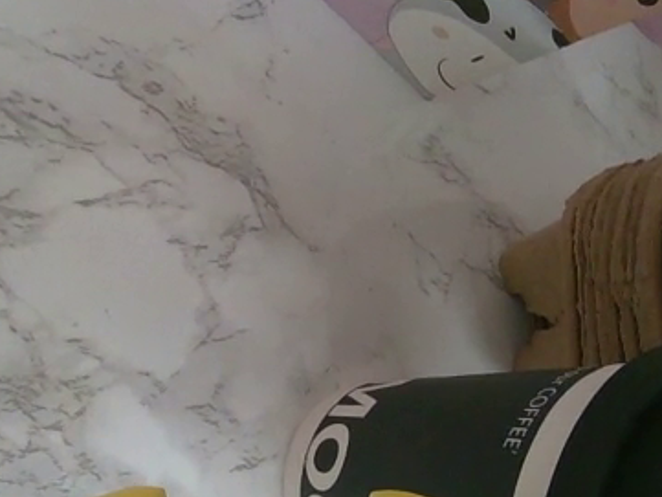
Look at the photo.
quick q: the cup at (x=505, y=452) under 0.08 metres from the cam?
nope
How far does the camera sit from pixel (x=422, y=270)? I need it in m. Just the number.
0.264
